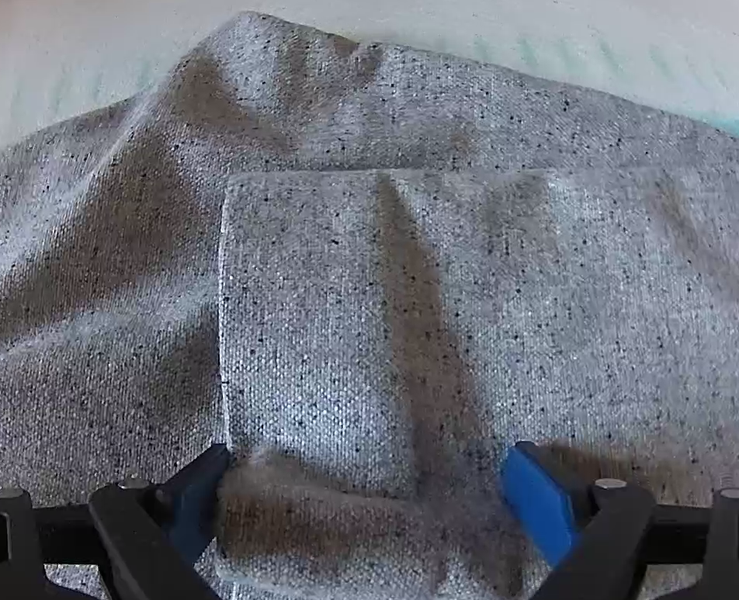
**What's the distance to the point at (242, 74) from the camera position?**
183 mm

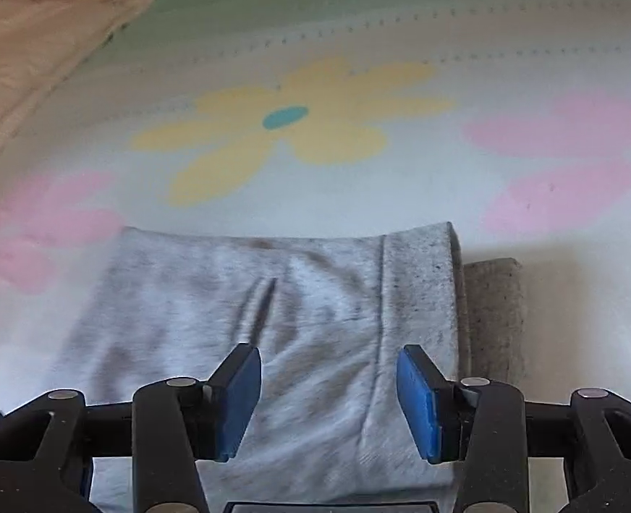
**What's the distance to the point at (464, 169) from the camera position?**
419 mm

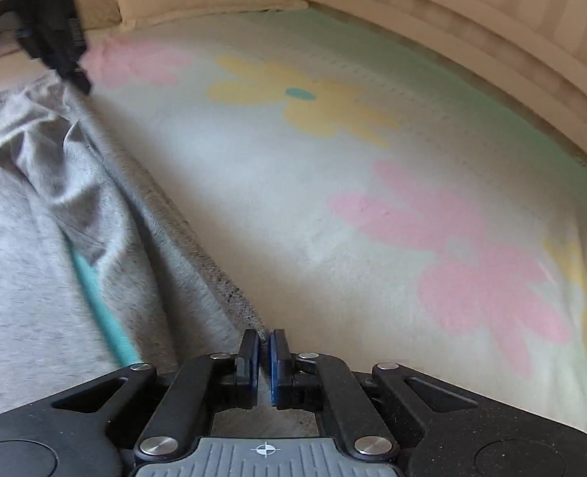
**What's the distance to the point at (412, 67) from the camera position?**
770 mm

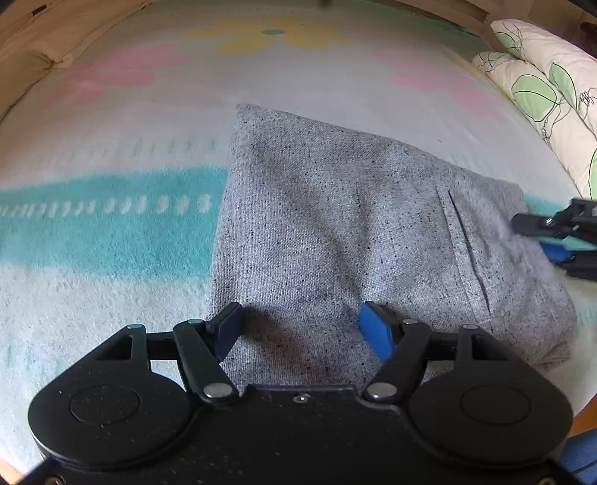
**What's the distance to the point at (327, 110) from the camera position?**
266 mm

